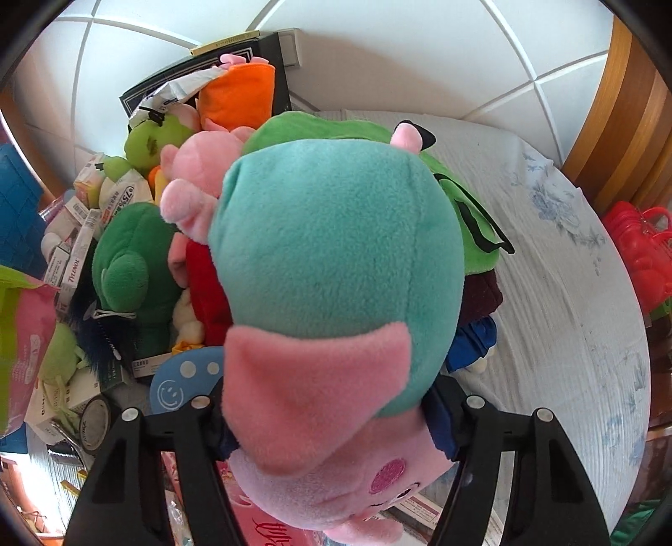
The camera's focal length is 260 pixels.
Under 4.5 in from the camera, the spot at pixel (279, 213)?
[A] Yes
[B] No
=> A
Estimate, in the real 3D scene, the distance from the spot at pixel (514, 197) to the spot at pixel (287, 426).
[A] 15 in
[B] 29 in
=> A
For this image, determine the depth of the spot at pixel (160, 330).
[A] 29 in
[B] 15 in
[C] 8 in
[D] 4 in
=> C
Range to the spot at pixel (340, 123)?
[A] 8 in
[B] 4 in
=> A
Not the pixel distance, the real one: how far is the spot at pixel (279, 213) from the spot at pixel (160, 330)?
[A] 8 in
[B] 13 in
=> A
I need the actual distance from the spot at pixel (364, 208) to the spot at pixel (340, 123), not the on-screen one.
[A] 8 in
[B] 4 in
=> A
What is the depth value of the spot at pixel (514, 197)?
[A] 11 in
[B] 5 in
[C] 3 in
=> A
